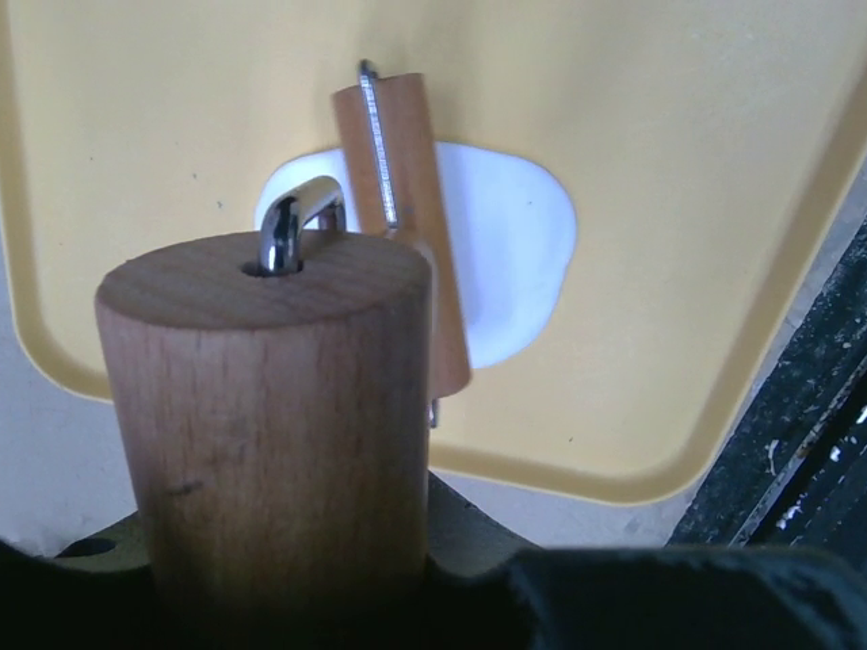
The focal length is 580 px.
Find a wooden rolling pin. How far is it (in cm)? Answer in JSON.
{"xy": [379, 107], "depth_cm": 18.9}
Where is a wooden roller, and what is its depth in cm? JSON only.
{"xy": [267, 366], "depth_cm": 5.6}
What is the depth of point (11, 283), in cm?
26.1
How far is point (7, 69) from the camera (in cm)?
22.7
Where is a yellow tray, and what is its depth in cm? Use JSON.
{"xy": [698, 109], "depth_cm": 19.7}
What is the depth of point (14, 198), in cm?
24.8
